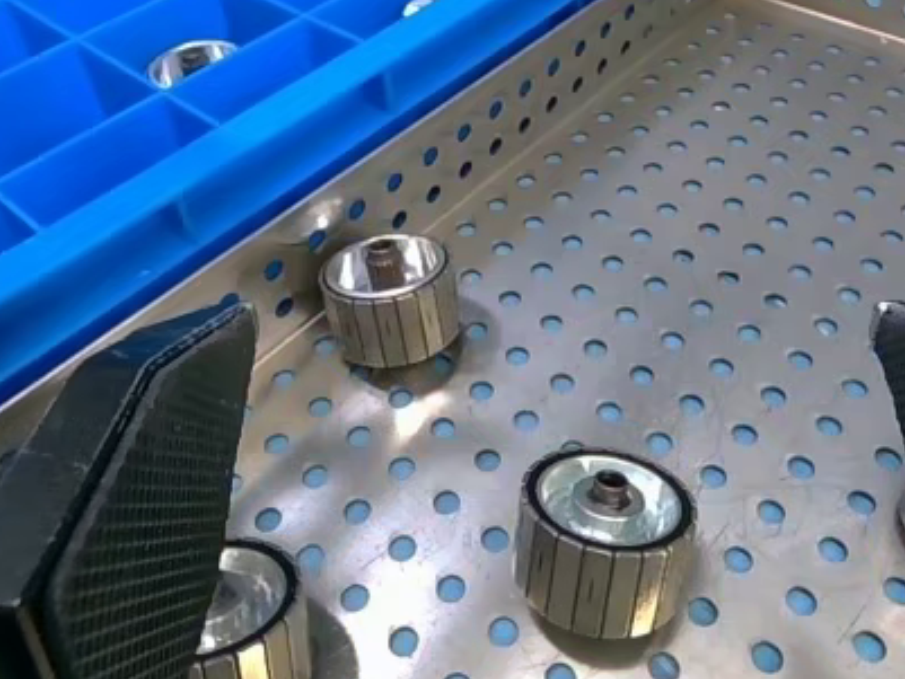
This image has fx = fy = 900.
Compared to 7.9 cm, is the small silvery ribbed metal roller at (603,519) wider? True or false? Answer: false
